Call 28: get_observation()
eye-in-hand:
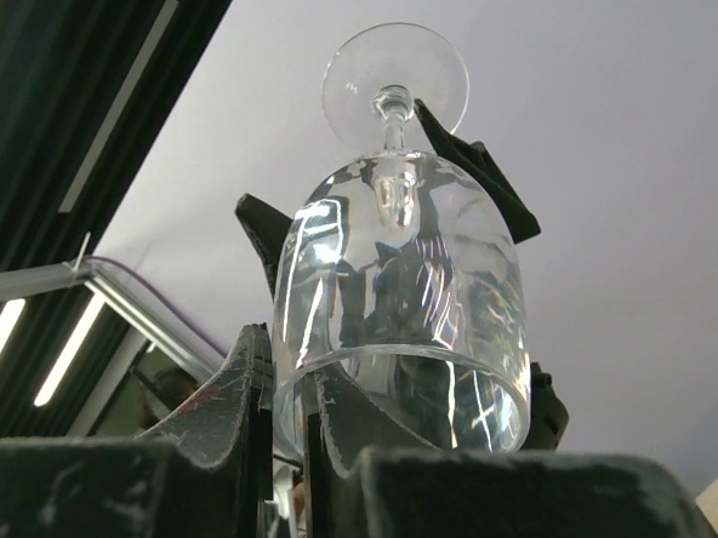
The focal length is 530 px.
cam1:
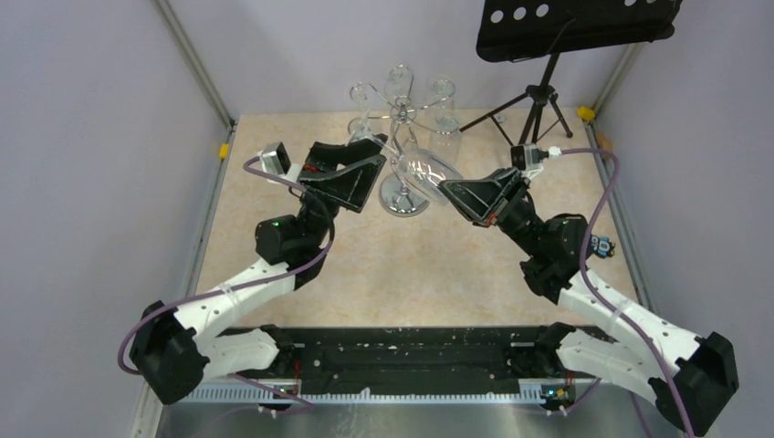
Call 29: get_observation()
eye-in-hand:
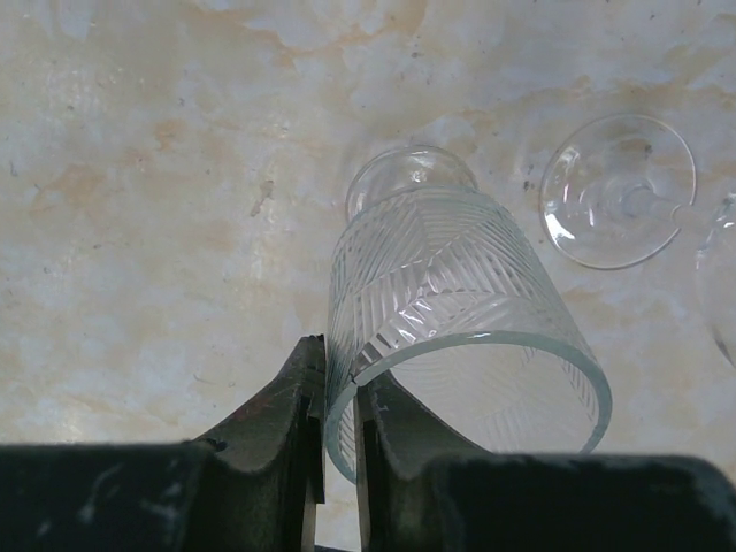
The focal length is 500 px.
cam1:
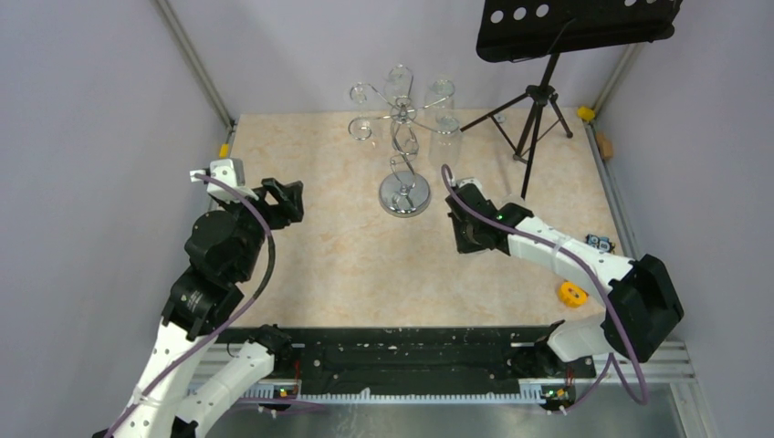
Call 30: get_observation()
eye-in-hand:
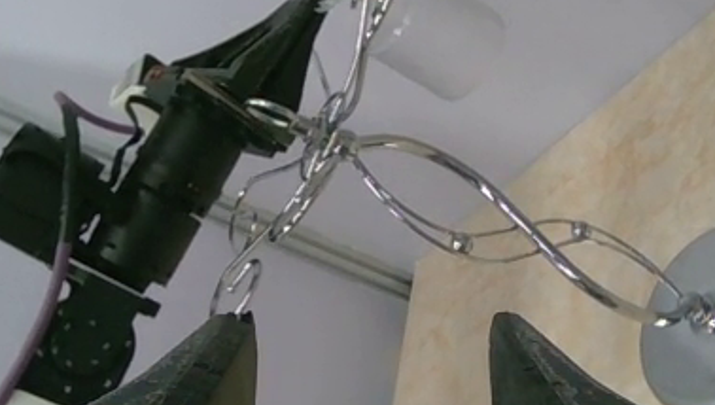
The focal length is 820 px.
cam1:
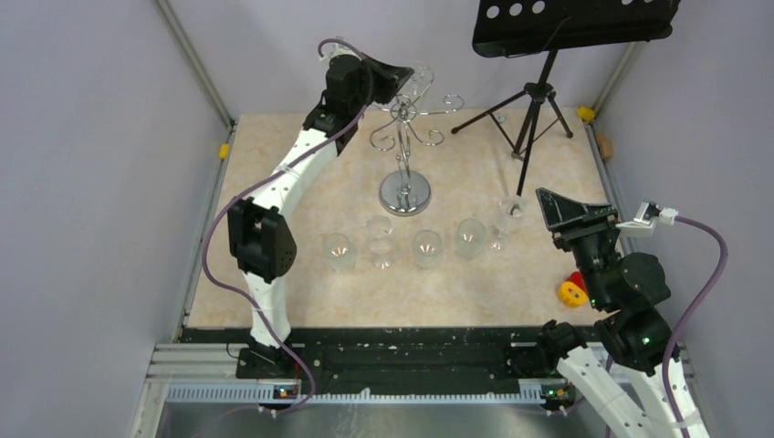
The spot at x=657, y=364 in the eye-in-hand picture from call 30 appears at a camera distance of 2ft.
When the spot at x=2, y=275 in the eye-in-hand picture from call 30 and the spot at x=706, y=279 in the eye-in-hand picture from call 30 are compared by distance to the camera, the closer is the spot at x=706, y=279 in the eye-in-hand picture from call 30.
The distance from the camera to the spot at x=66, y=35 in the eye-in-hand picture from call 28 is 6ft.
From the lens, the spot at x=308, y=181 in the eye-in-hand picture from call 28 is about 3ft away.
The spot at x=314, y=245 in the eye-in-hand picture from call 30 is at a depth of 4ft.
